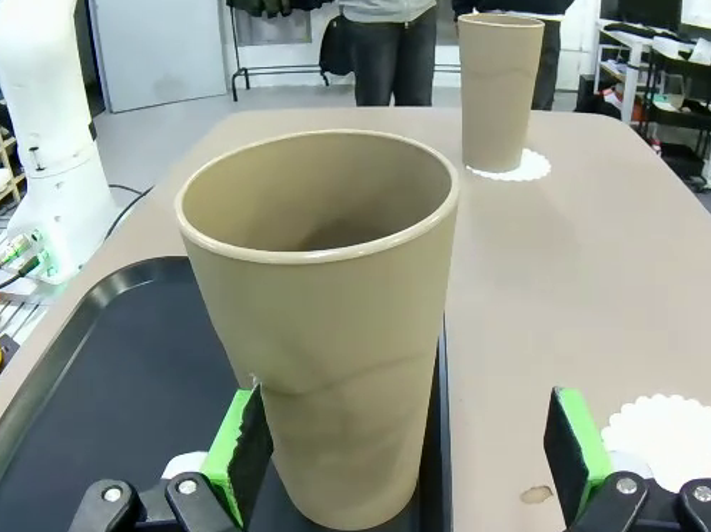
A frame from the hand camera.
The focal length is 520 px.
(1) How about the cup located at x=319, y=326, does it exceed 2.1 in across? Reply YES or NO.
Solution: YES.
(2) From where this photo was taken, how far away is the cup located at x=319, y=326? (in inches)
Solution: 5.2 in.
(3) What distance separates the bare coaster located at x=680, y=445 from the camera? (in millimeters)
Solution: 246 mm.
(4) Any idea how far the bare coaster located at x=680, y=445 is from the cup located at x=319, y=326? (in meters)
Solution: 0.229 m.
